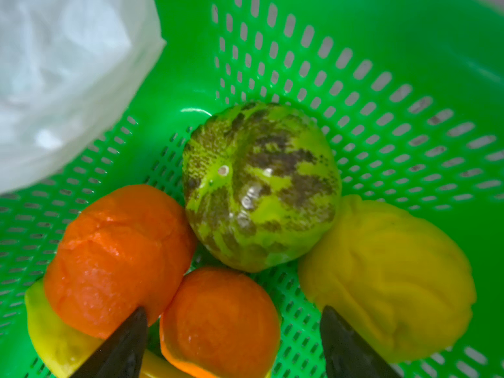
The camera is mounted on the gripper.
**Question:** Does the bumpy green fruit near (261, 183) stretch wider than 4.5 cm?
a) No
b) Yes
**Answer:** b

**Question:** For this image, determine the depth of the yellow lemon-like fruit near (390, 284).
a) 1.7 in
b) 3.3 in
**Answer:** b

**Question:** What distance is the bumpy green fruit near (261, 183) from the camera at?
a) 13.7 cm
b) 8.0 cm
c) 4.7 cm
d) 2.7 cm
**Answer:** b

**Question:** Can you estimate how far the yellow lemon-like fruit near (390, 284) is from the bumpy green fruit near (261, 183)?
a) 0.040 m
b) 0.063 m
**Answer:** b

